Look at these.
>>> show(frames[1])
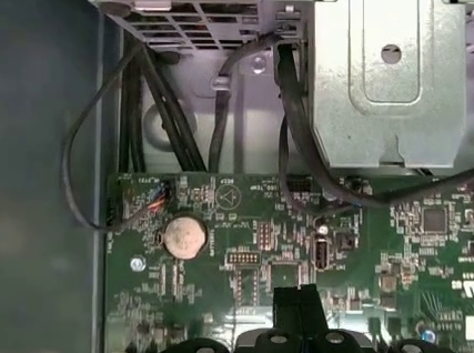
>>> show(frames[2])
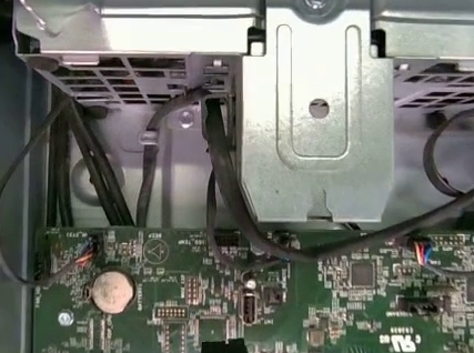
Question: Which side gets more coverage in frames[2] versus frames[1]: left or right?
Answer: right

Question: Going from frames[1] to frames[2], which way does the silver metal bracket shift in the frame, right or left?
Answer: left

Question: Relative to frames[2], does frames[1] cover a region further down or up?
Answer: down

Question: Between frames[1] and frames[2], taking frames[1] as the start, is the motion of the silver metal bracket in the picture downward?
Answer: yes

